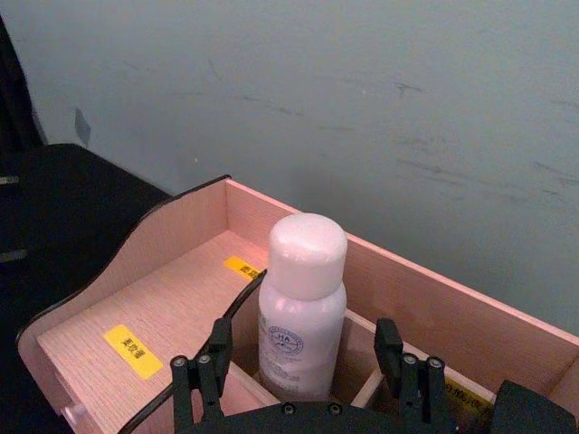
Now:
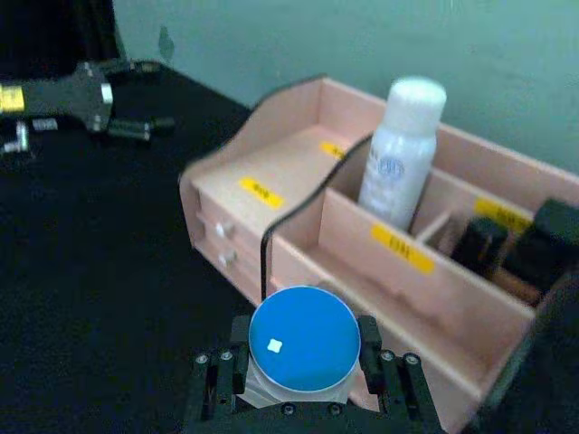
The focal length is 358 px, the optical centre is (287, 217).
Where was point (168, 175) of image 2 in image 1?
[52, 297]
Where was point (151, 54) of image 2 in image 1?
[69, 137]
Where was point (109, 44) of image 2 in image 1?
[22, 128]
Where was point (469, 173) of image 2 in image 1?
[404, 302]
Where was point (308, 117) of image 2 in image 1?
[215, 225]
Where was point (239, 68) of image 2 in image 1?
[156, 153]
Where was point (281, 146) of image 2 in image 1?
[177, 267]
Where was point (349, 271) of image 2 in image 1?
out of view
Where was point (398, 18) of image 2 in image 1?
[311, 107]
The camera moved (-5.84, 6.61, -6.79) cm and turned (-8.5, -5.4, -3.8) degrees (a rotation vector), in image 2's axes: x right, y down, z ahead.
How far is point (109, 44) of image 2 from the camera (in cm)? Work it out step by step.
Match in image 1: (22, 128)
Lens distortion: small
With the camera's turn undone = (22, 128) rotated by (8.5, 5.4, 3.8) degrees = (67, 60)
Shift in x = 67 - 109 = -42 px
Pixels from centre = 67 - 287 = -220 px
Depth = (focal length × move right - pixels from centre × move ahead) / shift = (358 × (-5.84) - (-220) × (-6.79)) / (-42) = (-2090.72 - 1493.8) / (-42) = -3584.52 / (-42) = 85.3 cm
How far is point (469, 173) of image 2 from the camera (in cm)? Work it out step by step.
Match in image 1: (404, 302)
Lens distortion: small
With the camera's turn undone = (404, 302) rotated by (8.5, 5.4, 3.8) degrees = (435, 258)
Shift in y = 258 - 173 = 85 px
Pixels from centre = 258 - 217 = 41 px
Depth = (focal length × move down - pixels from centre × move ahead) / shift = (358 × 6.61 - 41 × (-6.79)) / 85 = (2366.38 - (-278.39)) / 85 = 2644.77 / 85 = 31.1 cm
